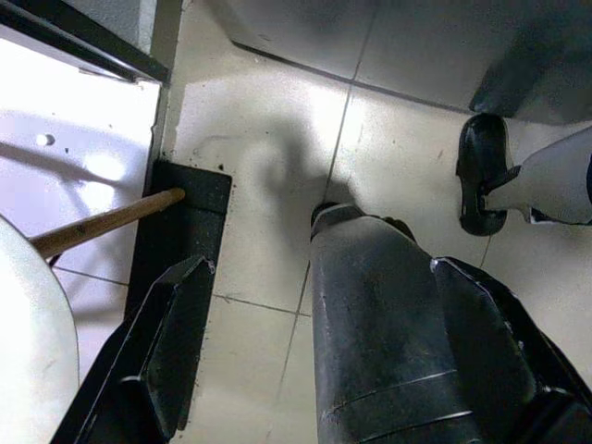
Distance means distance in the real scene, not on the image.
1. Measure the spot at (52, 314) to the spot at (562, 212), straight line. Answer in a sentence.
The real-world distance between the spot at (52, 314) and the spot at (562, 212) is approximately 45.6 centimetres.
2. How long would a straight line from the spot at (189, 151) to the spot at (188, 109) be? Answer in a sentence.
A straight line from the spot at (189, 151) to the spot at (188, 109) would be 6.4 centimetres long.
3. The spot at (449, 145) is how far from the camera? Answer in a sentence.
The image puts the spot at (449, 145) at a depth of 60.0 centimetres.
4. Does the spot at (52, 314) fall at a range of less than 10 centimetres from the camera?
Nope
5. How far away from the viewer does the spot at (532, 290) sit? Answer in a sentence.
The camera sees the spot at (532, 290) at a depth of 63.8 centimetres.
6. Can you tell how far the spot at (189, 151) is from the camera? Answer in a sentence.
The depth of the spot at (189, 151) is 60.2 centimetres.
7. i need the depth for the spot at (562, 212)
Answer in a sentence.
The distance between the lens and the spot at (562, 212) is 37.0 centimetres.
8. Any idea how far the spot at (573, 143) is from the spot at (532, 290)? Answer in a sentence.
In the real scene, the spot at (573, 143) and the spot at (532, 290) are separated by 37.1 centimetres, point to point.
